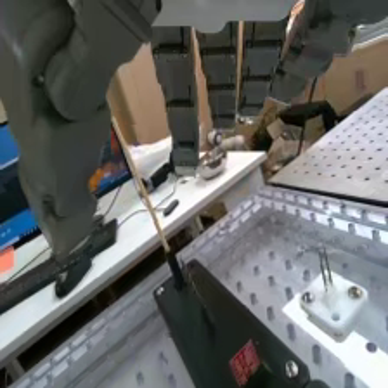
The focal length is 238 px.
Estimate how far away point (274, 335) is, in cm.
18.9
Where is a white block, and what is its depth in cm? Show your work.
Location: (333, 307)
Edges: (309, 317), (346, 280)
Size in pixels = √((346 − 309)² + (317 − 280)²) = 52 px
True size ≈ 4.1 cm
Depth = focal length × true size ÷ size in pixels = 238 × 4.1 ÷ 52 = 18.8 cm
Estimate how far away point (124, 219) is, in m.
0.88
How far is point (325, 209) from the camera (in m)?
0.30
